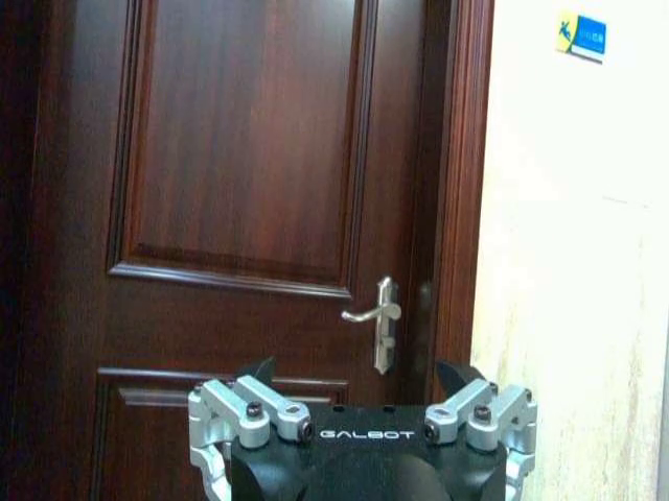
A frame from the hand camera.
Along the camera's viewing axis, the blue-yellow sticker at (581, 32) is 65.8cm out.
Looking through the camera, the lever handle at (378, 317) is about 65.9cm away.
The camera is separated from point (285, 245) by 64.5cm.
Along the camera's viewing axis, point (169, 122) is 60.9cm out.
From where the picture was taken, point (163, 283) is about 60.7cm away.
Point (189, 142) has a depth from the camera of 61.5cm.
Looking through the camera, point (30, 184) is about 55.8cm away.
